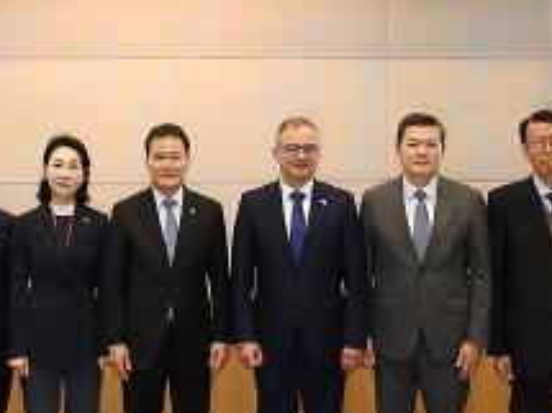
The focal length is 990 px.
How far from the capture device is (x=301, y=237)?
142 inches

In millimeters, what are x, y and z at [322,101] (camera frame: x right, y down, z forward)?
(253, -593, 5608)

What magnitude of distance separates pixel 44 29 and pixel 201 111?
1.00 meters

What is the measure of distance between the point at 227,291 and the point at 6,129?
2382mm

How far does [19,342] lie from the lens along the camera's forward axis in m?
3.55

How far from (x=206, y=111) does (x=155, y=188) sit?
1.96 metres

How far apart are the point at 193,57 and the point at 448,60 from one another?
1.43m

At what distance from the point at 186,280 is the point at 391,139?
2396 mm

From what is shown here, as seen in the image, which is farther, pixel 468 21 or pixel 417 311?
pixel 468 21

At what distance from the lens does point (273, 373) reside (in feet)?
11.9

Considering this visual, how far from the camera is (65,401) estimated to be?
3.68 metres

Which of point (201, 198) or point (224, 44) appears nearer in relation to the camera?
point (201, 198)

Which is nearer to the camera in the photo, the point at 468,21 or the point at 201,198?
the point at 201,198

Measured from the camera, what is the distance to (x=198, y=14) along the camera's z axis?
18.2ft

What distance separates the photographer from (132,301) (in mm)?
3573

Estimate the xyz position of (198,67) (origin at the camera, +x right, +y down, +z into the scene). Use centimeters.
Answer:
(-44, -78, 555)

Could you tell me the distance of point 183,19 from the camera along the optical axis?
18.2 ft

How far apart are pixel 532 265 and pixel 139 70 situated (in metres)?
2.75

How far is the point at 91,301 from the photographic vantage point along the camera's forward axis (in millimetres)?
3624

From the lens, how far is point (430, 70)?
18.6 ft

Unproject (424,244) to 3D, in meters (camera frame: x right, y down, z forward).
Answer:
(0.53, 0.14, 3.63)
